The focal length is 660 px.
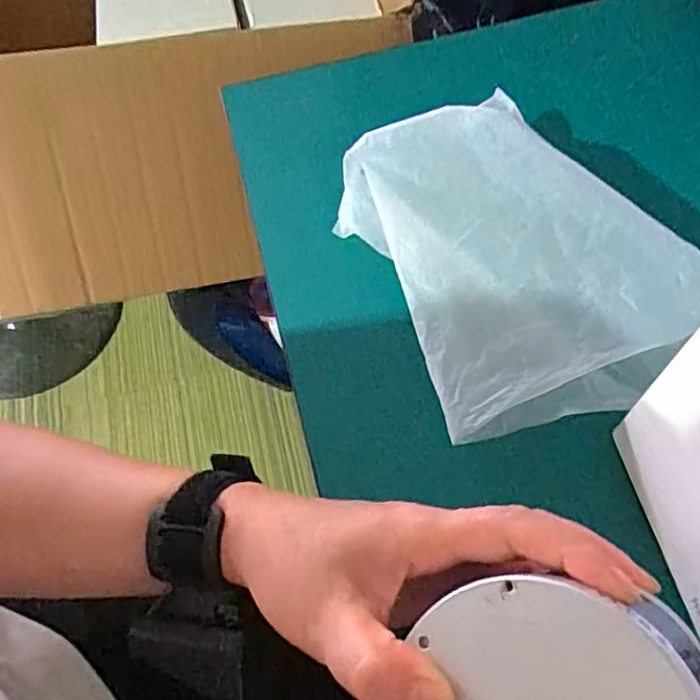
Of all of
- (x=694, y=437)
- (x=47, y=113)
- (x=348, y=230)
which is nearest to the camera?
(x=694, y=437)

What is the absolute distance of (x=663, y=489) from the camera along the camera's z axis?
297mm

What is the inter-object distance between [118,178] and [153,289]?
9.6 cm

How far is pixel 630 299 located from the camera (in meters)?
0.338

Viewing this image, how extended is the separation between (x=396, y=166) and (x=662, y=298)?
16.6 centimetres

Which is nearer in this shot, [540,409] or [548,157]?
[540,409]

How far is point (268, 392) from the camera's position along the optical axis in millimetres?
1277

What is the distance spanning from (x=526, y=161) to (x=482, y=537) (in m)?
0.225

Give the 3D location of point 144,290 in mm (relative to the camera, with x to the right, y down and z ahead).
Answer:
(-180, -52, 577)

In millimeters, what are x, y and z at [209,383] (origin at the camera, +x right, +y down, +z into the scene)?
(-275, 64, 1290)

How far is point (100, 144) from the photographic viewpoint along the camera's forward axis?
530mm

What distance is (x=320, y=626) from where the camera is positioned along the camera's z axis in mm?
236

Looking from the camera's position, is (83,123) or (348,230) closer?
(348,230)

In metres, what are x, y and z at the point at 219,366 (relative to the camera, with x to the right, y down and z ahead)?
(-0.251, 0.031, 1.271)

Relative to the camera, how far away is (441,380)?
1.133 feet

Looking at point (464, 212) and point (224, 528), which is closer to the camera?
point (224, 528)

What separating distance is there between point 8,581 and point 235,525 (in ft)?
0.412

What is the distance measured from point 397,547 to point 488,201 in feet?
0.695

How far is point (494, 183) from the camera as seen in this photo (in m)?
0.374

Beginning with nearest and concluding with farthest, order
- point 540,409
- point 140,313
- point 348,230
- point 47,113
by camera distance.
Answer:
point 540,409
point 348,230
point 47,113
point 140,313

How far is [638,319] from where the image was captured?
0.333 meters

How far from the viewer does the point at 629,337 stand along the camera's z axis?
0.332 m

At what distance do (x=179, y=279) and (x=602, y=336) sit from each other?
370 mm
